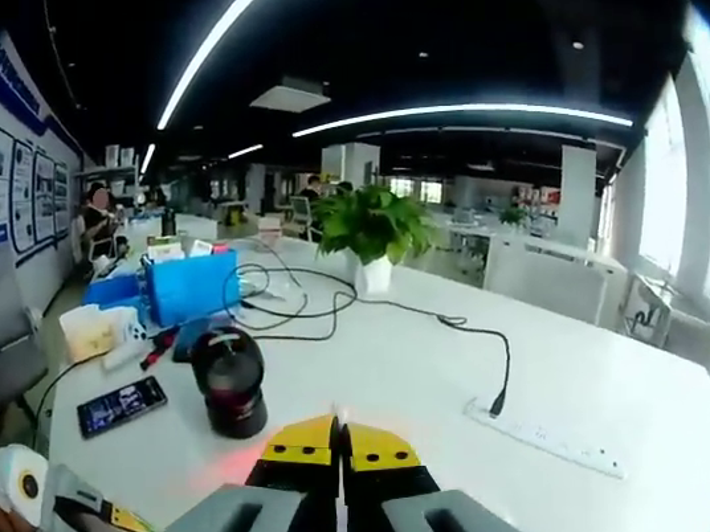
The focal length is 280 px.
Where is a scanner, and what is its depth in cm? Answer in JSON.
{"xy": [228, 384], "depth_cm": 28.4}
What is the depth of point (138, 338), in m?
0.420
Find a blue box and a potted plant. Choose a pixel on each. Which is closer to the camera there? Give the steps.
Blue box: pixel (191, 286), depth ≈ 56.0 cm
Potted plant: pixel (368, 229), depth ≈ 72.6 cm
Depths: 56.0 < 72.6
Closer: blue box
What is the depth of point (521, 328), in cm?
62.5
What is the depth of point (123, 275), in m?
0.625
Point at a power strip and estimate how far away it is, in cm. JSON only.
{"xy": [549, 441], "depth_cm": 27.8}
